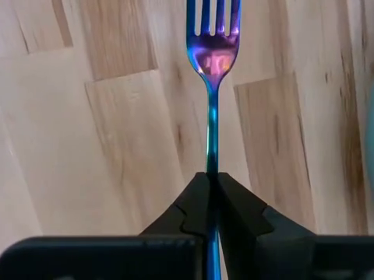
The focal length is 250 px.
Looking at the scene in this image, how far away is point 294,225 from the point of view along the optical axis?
2.47 inches

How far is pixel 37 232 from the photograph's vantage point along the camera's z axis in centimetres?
15.8

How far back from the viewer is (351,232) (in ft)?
0.632

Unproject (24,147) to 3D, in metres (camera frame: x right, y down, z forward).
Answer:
(-0.095, 0.004, 0.149)

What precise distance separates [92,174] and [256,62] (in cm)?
12.6

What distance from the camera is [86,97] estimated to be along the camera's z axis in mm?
151

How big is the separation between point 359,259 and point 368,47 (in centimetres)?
19.1

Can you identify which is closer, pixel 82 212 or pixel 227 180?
pixel 227 180

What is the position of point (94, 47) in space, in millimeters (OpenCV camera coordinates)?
(-54, -54, 147)

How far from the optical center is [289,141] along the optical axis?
0.572 feet

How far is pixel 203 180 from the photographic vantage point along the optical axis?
9.4 cm

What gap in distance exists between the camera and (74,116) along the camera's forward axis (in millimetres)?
151

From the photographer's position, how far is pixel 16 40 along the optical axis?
14.1cm

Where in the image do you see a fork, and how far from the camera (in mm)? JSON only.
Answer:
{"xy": [214, 53], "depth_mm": 102}

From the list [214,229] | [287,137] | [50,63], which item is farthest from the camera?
[287,137]

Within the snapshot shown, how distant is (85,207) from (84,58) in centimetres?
9.1

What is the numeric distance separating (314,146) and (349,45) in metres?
0.073
